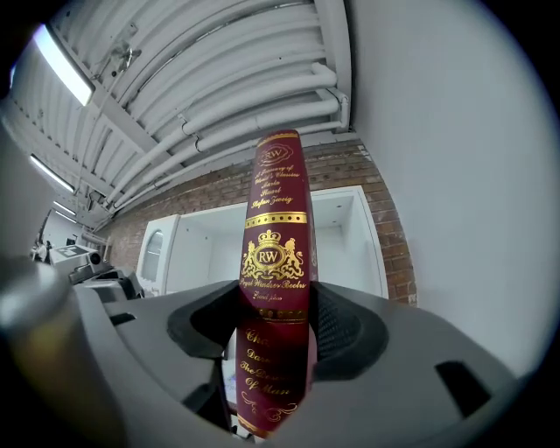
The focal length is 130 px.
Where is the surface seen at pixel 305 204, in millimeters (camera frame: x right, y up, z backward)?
(20, 11, -95)

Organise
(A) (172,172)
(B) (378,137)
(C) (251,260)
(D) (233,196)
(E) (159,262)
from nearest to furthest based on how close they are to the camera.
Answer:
(C) (251,260), (E) (159,262), (B) (378,137), (D) (233,196), (A) (172,172)

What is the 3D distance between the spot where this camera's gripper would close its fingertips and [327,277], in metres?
0.465

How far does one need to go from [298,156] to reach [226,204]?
2.833 feet

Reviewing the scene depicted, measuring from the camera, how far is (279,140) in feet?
0.371

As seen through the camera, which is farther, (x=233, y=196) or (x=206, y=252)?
(x=233, y=196)

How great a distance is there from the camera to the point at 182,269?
0.476m

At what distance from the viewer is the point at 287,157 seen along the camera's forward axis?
10.6cm

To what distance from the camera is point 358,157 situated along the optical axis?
75.2 cm

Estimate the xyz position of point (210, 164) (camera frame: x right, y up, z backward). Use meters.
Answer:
(-0.669, 0.542, -1.169)

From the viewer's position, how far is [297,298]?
7.0cm

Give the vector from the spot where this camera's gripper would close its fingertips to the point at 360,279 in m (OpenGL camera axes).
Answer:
(0.256, -0.129, -0.238)

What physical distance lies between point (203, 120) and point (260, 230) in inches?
37.39

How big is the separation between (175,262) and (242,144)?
84.4cm

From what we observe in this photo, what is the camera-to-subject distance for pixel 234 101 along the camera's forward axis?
1.866 ft

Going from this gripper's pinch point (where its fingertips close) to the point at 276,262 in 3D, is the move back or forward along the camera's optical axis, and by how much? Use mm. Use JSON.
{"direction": "back", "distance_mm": 30}

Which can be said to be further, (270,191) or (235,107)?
(235,107)

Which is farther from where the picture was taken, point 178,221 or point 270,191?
point 178,221

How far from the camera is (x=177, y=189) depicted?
120.1 cm

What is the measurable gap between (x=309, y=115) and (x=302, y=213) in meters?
0.837

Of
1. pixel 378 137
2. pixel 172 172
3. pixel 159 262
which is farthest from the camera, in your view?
pixel 172 172

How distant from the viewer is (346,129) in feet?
2.871

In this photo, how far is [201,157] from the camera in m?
1.009

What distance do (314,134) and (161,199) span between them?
1.759 meters

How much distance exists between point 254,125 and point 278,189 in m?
0.843

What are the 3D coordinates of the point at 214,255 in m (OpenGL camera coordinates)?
(-0.339, -0.190, -0.656)

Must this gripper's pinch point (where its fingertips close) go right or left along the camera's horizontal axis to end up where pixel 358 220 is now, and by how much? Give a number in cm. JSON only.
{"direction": "right", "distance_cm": 23.0}
